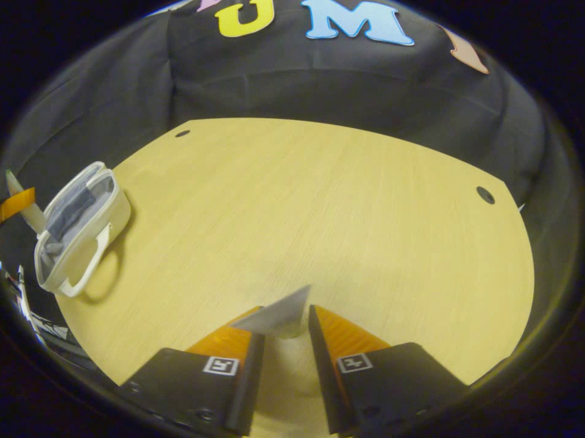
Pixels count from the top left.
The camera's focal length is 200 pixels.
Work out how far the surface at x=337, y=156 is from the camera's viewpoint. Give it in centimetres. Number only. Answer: 32.3
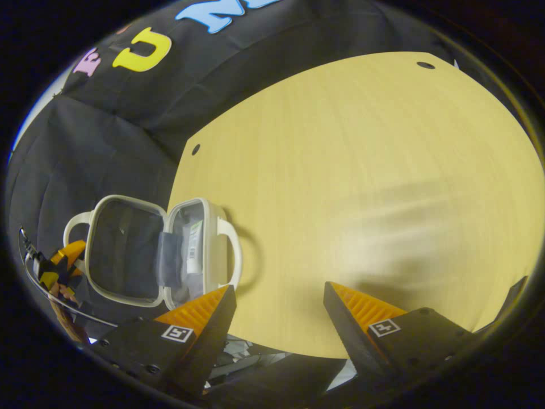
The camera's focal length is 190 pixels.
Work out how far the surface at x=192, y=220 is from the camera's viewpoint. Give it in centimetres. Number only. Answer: 45.5
